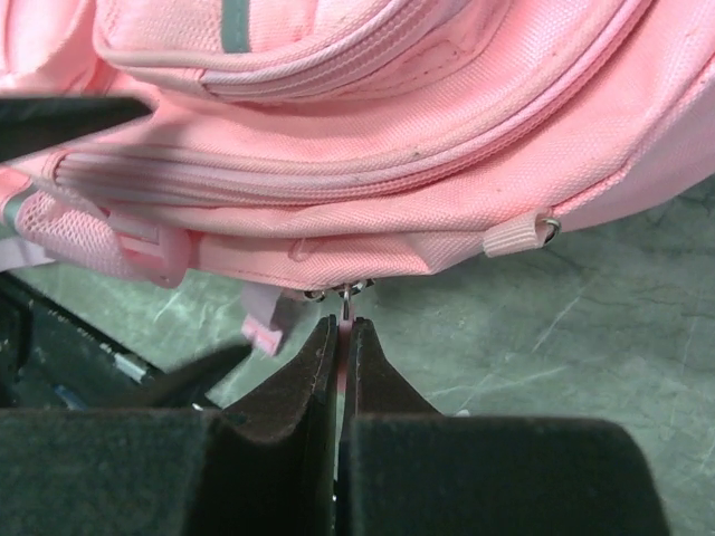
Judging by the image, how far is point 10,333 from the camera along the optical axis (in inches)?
15.88

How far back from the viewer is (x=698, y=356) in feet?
0.61

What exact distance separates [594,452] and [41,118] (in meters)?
0.14

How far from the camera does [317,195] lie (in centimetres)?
13.0

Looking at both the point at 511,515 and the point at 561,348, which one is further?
the point at 561,348

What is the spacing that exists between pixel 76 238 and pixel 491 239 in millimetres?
154

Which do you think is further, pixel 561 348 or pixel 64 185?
pixel 561 348

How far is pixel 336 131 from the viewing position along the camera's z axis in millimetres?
128

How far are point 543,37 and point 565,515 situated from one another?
0.10m

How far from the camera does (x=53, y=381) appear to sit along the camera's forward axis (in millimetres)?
398

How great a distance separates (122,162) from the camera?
15.5 centimetres

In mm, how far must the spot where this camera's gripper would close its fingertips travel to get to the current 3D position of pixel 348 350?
36

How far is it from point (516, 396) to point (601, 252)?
0.246 feet

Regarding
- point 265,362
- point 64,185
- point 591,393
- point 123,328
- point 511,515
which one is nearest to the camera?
point 511,515

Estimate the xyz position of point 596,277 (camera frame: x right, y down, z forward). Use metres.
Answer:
(0.098, 0.004, 0.197)

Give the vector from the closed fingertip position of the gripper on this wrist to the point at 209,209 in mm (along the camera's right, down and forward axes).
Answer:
(-43, -36, 3)

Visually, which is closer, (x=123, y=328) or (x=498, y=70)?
(x=498, y=70)

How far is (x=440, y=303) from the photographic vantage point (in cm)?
23.1

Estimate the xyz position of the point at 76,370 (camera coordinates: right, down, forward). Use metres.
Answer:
(-0.219, 0.080, 0.380)

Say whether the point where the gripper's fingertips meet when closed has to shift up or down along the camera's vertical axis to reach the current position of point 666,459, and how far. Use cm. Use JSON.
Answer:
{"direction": "down", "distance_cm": 6.1}

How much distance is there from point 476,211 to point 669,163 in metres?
0.04

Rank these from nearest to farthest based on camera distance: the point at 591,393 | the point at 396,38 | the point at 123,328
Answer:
the point at 396,38, the point at 591,393, the point at 123,328

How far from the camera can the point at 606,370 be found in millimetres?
201

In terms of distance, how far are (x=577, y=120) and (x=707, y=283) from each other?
0.12m

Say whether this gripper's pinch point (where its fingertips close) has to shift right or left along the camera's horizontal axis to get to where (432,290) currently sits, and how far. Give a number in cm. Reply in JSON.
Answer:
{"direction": "right", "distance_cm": 3.9}

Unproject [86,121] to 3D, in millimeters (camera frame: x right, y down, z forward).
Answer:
(-75, -41, 134)

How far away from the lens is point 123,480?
31 mm
